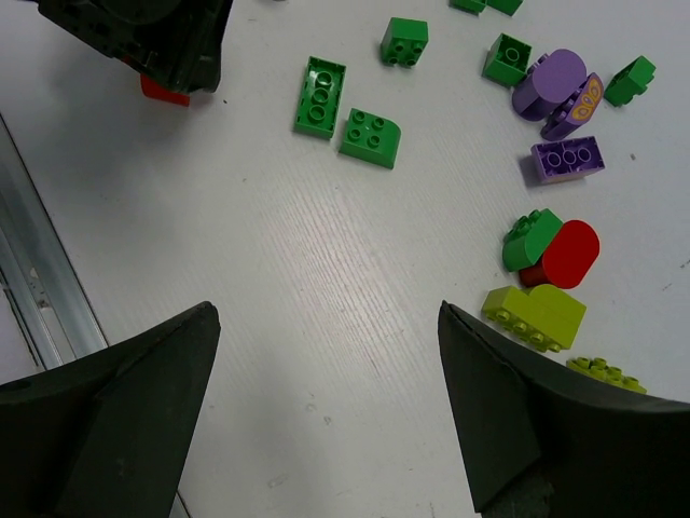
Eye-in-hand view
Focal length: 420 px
Quick one: lateral offset from the jaws to the green lego located at column 325, row 76? In cm, please.
left by 1.2 cm

Which way must you shift to be aligned with the green brick located at column 405, row 38: left or right?
1. left
2. right
2

What is the lateral distance, with direction, from the gripper tips to the purple brick located at column 564, row 161?
1. right by 19.5 cm
2. left by 19.5 cm
1

how far do the fingers have to go forward to get to the purple brick located at column 564, row 161
1. 13.6 cm
2. 21.9 cm
3. 56.6 cm
4. 35.2 cm
2

